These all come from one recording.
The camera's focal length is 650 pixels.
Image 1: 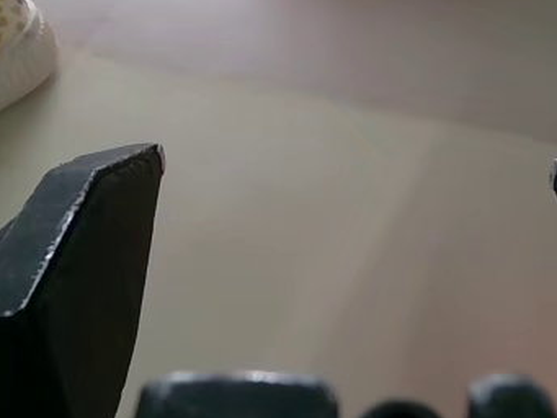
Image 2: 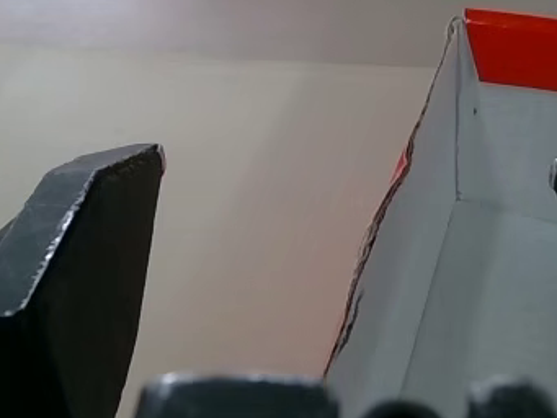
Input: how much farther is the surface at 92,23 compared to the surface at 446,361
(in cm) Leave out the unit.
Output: 13.1
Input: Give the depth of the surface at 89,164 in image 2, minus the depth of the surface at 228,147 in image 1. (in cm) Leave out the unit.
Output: -19.5
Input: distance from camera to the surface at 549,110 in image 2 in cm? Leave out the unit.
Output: 17.4
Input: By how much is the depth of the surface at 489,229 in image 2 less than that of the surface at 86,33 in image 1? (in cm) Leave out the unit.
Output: 13.0
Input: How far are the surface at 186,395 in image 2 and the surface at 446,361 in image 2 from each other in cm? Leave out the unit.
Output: 15.3
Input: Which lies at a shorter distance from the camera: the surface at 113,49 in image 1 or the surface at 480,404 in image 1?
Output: surface at 480,404 in image 1
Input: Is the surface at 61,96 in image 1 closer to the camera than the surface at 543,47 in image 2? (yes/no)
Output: no
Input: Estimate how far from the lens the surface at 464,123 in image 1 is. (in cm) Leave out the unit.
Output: 26.8
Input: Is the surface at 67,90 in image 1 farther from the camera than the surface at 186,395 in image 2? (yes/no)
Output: yes
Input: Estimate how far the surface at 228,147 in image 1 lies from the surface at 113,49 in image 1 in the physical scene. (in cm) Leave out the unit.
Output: 9.8
